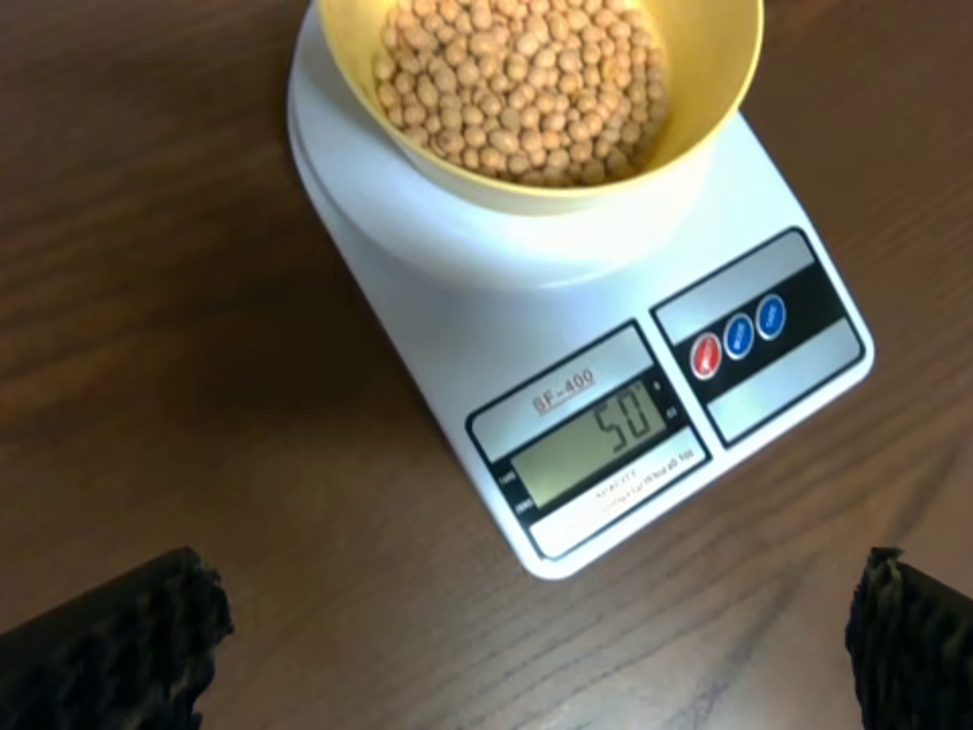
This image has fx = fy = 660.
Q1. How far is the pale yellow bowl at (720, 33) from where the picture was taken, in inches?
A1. Approximately 7.6 inches

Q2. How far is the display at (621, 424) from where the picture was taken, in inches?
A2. Approximately 8.7 inches

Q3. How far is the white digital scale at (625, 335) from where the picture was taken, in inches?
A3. Approximately 8.8 inches

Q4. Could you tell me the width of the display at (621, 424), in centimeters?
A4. Approximately 1.8 centimeters

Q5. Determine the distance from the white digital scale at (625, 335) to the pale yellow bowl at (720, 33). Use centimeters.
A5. Approximately 9.6 centimeters

